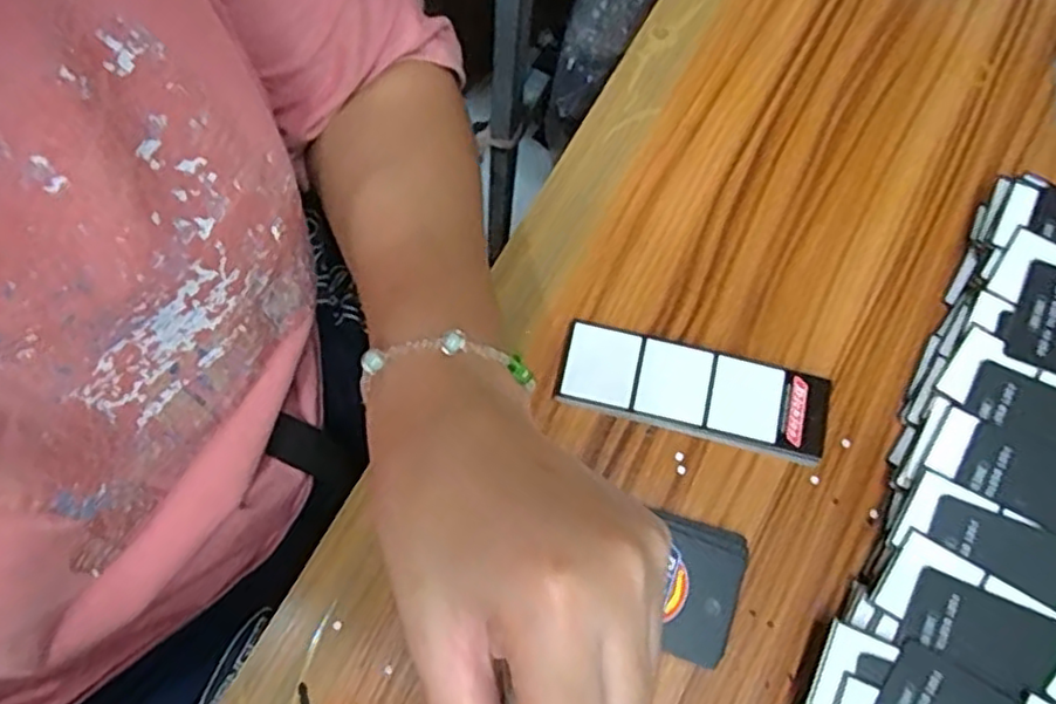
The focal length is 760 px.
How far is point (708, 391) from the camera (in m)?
0.34
